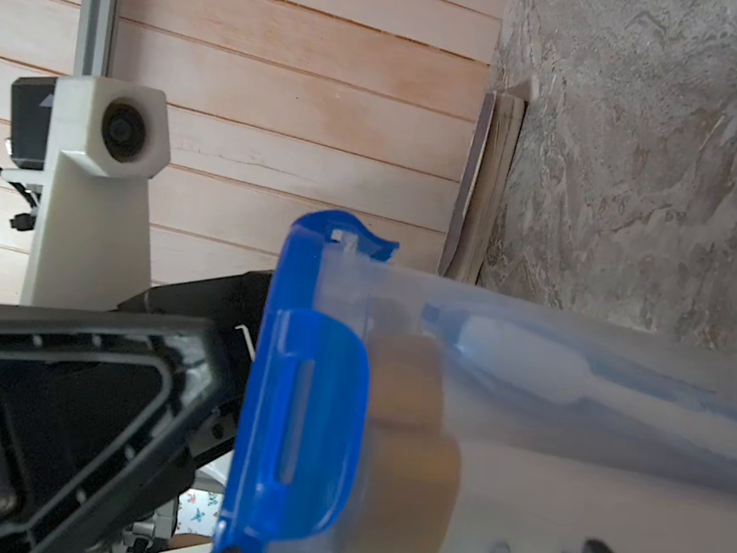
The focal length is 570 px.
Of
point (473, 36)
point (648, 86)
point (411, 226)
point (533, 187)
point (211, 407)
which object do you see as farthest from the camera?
point (411, 226)

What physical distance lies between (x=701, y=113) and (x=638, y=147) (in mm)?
47

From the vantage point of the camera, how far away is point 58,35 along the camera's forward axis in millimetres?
653

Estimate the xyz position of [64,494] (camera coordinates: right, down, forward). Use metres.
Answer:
(-0.070, 0.047, 0.140)

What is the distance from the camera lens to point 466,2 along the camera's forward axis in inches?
25.39

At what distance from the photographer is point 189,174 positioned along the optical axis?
0.704m

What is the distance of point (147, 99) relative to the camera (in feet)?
0.691

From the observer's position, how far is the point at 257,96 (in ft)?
2.228

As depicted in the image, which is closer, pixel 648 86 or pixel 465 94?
pixel 648 86

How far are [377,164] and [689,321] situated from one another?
530mm

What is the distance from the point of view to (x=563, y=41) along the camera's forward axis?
40.0 centimetres

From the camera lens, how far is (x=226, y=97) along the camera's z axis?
2.230 ft

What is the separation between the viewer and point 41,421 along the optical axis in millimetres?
148

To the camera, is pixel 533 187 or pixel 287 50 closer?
pixel 533 187

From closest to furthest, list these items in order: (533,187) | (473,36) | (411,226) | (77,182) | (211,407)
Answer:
1. (211,407)
2. (77,182)
3. (533,187)
4. (473,36)
5. (411,226)

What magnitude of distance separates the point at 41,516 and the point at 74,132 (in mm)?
113

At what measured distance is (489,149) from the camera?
486 mm

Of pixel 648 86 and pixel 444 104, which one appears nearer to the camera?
pixel 648 86

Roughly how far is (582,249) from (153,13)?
0.566m

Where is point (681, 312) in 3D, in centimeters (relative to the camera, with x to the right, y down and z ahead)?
(12.1, 1.3, 21.0)

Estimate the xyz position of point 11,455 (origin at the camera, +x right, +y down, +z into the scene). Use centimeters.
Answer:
(-8.3, 3.9, 14.2)

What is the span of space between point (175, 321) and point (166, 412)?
0.020m

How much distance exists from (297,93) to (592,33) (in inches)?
15.92
